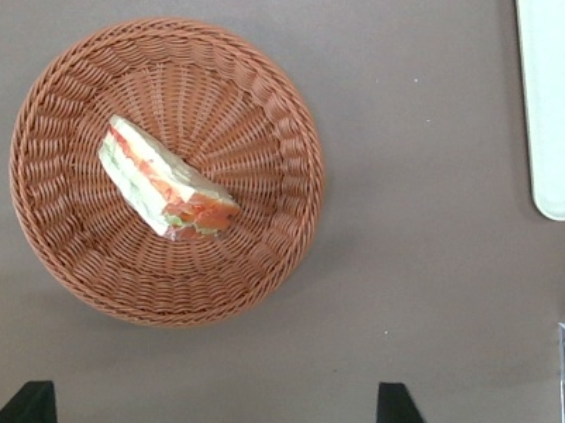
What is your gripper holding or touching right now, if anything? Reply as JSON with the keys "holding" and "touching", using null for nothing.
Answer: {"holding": null, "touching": null}
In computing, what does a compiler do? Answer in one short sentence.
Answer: A compiler translates source code into another form, usually machine code, that a computer can run.
Must the end effector translate rightward to align with the reddish-brown wicker basket at (61, 237)?
Answer: no
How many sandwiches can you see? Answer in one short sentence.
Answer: I can see one sandwich.
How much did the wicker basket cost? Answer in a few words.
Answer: Can't tell from the photo.
